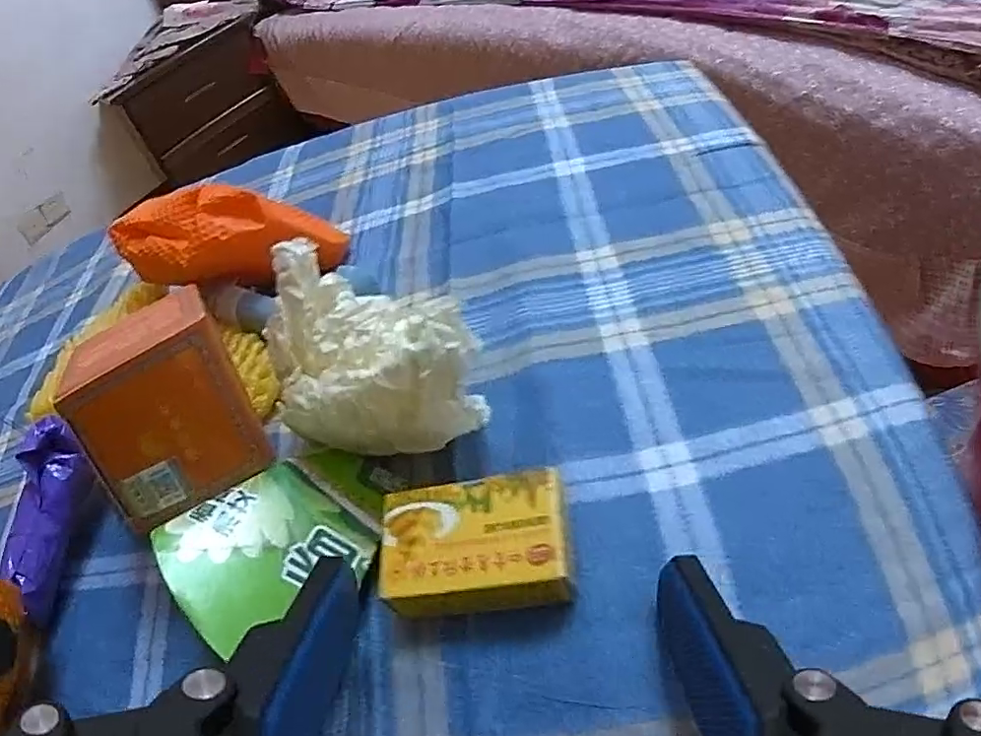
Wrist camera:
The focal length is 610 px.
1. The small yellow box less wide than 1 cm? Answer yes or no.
no
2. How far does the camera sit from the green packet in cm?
12.6 cm
